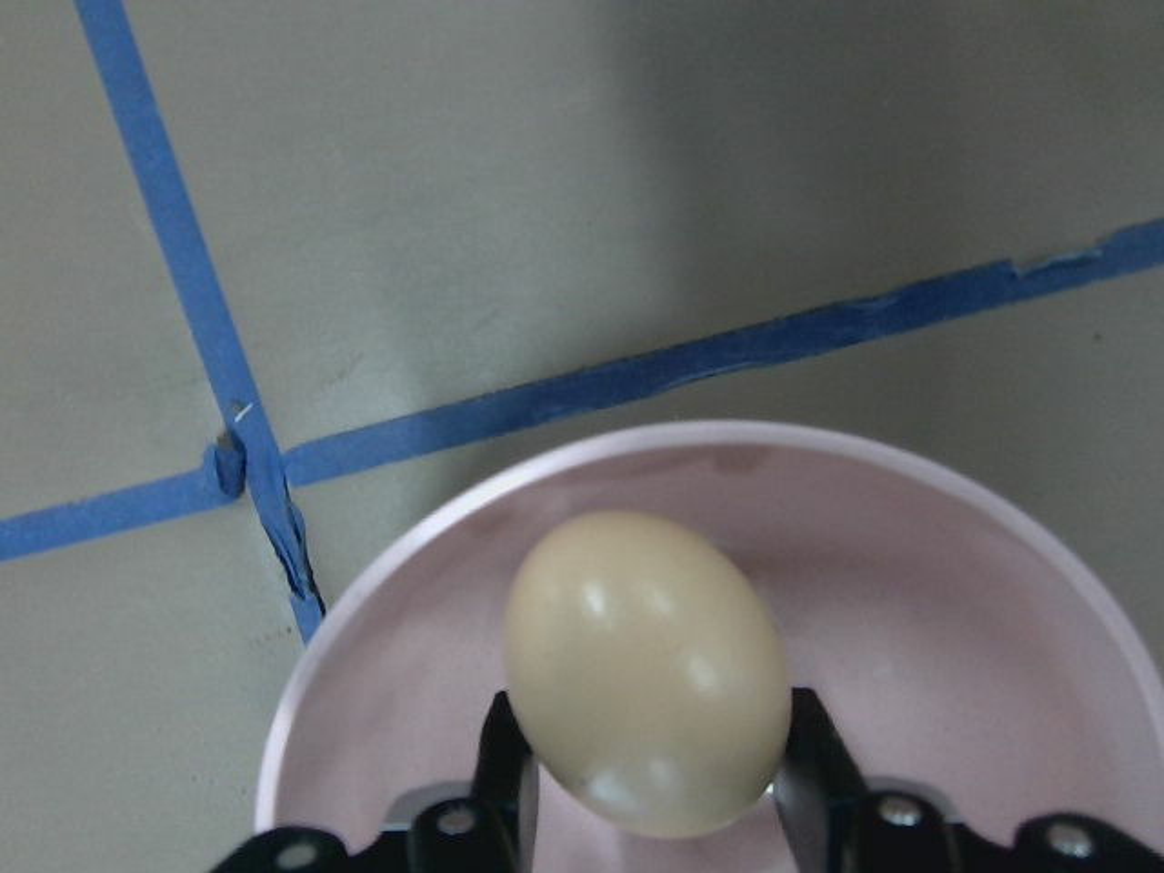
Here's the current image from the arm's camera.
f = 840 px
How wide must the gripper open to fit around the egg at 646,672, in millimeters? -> 48 mm
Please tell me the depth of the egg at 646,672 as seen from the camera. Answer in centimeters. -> 13.3 cm
